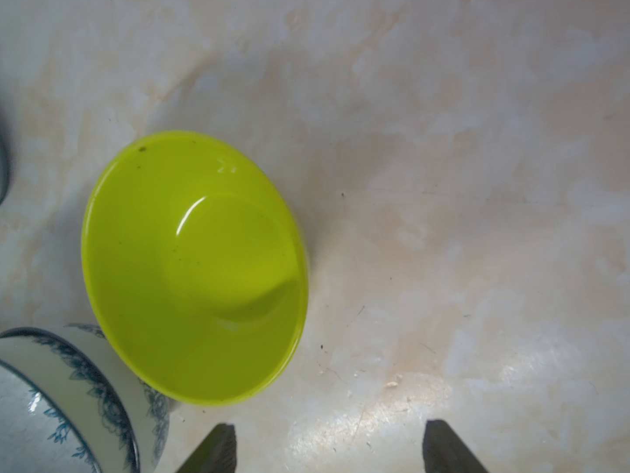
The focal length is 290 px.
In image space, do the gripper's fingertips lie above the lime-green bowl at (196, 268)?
no
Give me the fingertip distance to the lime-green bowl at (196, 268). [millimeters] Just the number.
118
